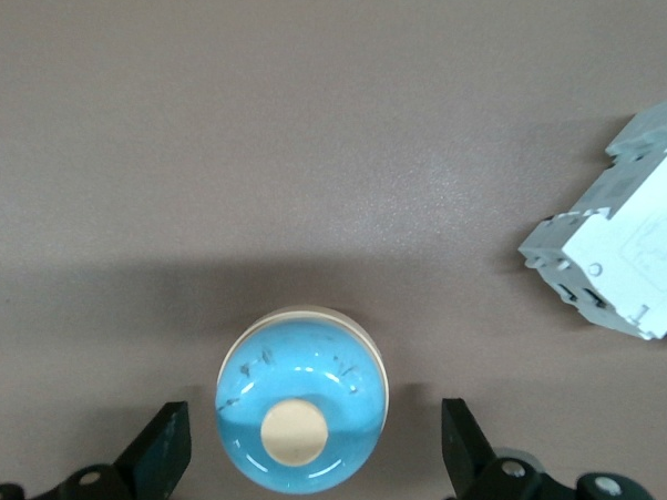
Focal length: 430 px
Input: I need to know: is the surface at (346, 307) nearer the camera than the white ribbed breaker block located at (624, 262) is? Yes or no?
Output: no
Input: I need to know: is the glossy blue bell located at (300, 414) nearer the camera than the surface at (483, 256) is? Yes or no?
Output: yes
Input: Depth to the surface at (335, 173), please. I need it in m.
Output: approximately 0.166 m
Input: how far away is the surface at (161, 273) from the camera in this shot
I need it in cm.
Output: approximately 16.8 cm
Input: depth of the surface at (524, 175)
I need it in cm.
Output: approximately 16.5 cm
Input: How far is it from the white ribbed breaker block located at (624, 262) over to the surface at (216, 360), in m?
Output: approximately 0.147 m
